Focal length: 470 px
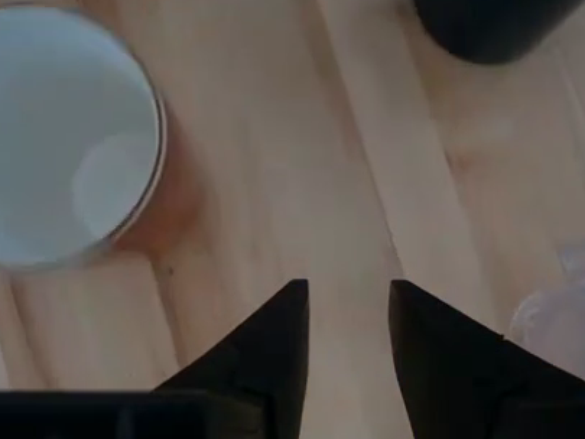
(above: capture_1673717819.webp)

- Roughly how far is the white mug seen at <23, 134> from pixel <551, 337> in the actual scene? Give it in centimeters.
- 28.2 centimeters
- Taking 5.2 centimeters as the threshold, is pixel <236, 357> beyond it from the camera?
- yes
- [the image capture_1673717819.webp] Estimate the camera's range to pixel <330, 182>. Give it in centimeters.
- 27.6 centimeters
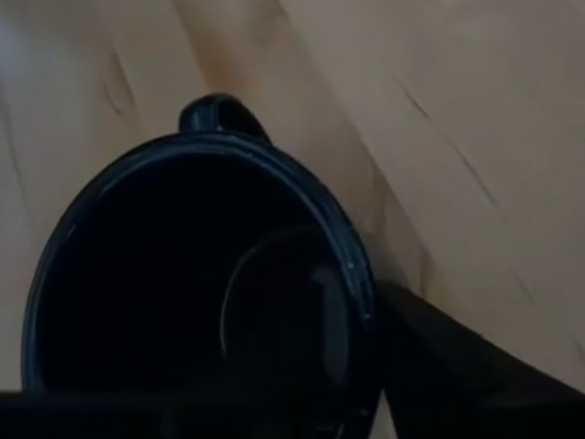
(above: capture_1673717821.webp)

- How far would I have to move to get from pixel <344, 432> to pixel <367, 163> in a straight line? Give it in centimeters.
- 12.2 centimeters
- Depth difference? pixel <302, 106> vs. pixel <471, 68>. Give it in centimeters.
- 2.9 centimeters
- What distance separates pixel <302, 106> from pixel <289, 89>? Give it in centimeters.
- 1.2 centimeters
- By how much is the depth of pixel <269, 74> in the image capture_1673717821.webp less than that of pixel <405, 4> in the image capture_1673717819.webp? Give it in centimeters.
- 7.0 centimeters
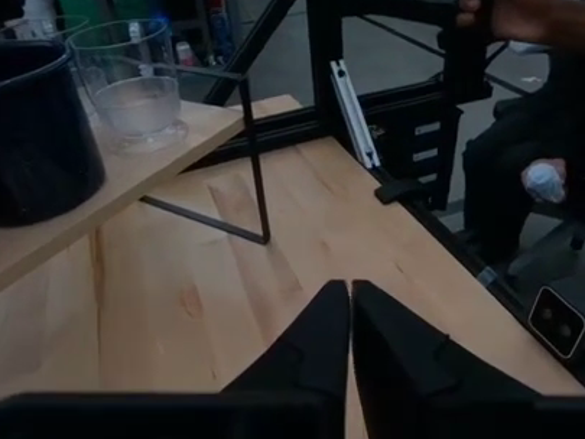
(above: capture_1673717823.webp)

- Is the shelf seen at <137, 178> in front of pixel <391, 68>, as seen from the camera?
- yes
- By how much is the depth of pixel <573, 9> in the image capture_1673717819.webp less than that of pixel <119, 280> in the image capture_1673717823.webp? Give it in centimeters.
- 24.9 centimeters
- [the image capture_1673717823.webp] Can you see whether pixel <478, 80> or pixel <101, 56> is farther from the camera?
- pixel <478, 80>
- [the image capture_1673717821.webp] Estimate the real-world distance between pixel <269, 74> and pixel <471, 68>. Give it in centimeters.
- 9.0 centimeters
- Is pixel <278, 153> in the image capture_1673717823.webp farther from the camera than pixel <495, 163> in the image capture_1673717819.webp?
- yes
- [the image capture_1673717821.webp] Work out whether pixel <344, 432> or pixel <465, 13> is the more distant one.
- pixel <465, 13>
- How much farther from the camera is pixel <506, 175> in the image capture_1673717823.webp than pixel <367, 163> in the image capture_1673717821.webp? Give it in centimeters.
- 106.5 centimeters
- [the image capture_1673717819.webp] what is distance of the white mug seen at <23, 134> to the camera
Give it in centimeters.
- 16.9 centimeters
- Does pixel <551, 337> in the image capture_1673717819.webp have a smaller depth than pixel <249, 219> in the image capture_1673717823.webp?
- yes
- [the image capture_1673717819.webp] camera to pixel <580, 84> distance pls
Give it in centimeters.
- 28.4 centimeters
